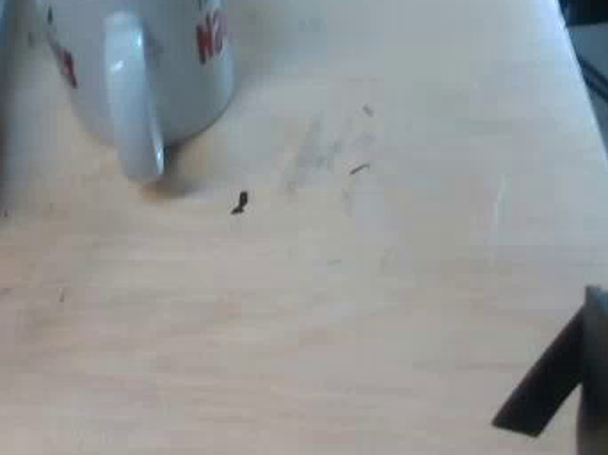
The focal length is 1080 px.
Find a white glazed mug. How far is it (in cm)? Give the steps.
Location: (127, 11)
Edge pixels: (51, 48), (223, 10)
Size in the image = sqrt((223 - 51)**2 + (48 - 10)**2) = 176 px
Physical size ~ 7.6 cm
Distance from the camera = focal length * physical size / size in the image = 1080 * 7.6 / 176 = 46.6 cm
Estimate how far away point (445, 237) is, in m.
0.45
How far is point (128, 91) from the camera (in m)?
0.43
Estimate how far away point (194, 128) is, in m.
0.50
